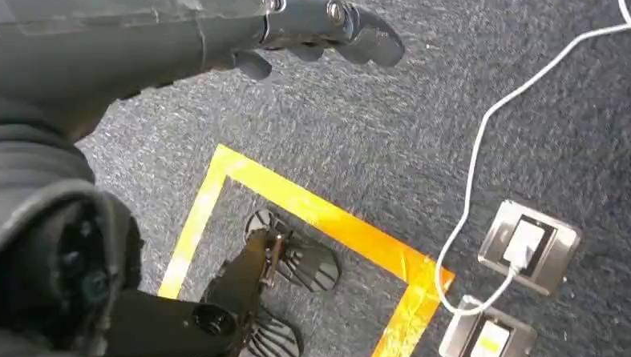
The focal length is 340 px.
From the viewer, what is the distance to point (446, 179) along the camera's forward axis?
0.732 m

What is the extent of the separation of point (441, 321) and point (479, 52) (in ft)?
1.914

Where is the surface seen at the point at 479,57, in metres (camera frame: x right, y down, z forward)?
(0.347, -0.258, 0.717)

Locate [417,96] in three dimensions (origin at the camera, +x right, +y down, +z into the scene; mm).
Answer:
(227, -184, 759)

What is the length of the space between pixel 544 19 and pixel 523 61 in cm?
9.0

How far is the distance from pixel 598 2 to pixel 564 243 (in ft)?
1.540

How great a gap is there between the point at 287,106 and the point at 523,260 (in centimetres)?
62.6

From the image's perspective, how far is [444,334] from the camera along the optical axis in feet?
2.400

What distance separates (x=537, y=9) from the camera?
679mm

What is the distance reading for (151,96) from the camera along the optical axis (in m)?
1.028

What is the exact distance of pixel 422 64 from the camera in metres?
0.758

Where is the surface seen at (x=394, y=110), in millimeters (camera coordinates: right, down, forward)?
(180, -154, 776)

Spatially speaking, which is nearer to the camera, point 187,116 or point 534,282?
point 534,282

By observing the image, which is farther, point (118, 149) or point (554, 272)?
point (118, 149)

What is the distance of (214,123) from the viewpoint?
3.099 ft

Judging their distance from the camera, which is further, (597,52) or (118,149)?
(118,149)

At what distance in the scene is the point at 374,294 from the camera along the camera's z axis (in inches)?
31.46

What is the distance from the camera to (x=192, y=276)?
958mm

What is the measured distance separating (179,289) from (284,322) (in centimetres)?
32.5

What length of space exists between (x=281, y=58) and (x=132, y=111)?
0.512 m

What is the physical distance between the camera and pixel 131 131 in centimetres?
104.8
